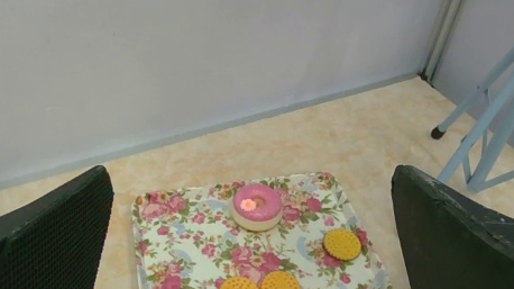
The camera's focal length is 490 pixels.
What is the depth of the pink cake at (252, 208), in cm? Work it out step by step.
Real span ~ 6.4 cm
Edge pixels: (233, 208), (282, 208)
Apparent span = 282 - 233 = 49 px
Depth = focal length * real span / apparent span = 490 * 6.4 / 49 = 64.0 cm
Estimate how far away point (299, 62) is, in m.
0.851
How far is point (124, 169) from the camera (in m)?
0.713
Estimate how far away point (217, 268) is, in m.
0.589
